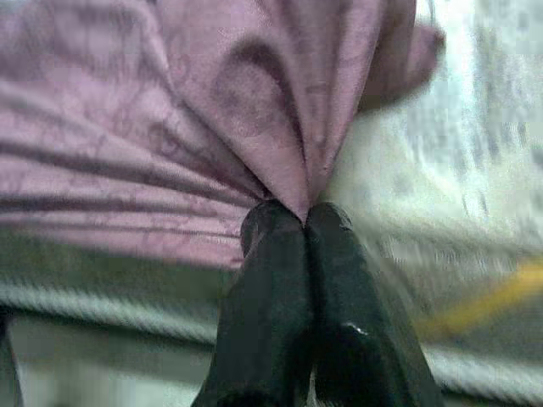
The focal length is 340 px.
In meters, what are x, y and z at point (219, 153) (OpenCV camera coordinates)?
(-0.015, -0.013, 0.101)

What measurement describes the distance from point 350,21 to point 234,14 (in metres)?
0.029

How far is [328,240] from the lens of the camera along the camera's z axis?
7.1cm

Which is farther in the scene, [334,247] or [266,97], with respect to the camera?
[266,97]

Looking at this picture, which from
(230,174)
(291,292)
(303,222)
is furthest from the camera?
(230,174)

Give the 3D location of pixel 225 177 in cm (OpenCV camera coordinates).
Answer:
(-1.4, -0.6, 10.4)

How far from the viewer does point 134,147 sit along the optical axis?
113 mm

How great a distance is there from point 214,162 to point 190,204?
0.056ft

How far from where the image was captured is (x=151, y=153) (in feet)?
0.366

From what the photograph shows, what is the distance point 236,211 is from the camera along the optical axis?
10.6 cm

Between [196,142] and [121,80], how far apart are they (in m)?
0.045

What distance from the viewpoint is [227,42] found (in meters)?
0.086

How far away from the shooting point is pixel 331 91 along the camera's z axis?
89 mm

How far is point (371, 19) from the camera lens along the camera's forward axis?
0.089m

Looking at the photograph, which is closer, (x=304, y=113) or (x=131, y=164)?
(x=304, y=113)

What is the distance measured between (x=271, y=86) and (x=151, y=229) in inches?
2.41

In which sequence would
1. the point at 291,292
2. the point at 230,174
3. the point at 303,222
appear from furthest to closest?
the point at 230,174 > the point at 303,222 > the point at 291,292

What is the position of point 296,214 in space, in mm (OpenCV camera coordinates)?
(6, 4, 81)

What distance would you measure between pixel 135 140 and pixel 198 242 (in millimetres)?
40

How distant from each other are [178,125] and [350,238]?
6.4cm

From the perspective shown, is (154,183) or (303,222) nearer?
(303,222)

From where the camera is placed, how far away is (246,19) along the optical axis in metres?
0.085

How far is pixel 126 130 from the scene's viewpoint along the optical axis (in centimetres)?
11.6
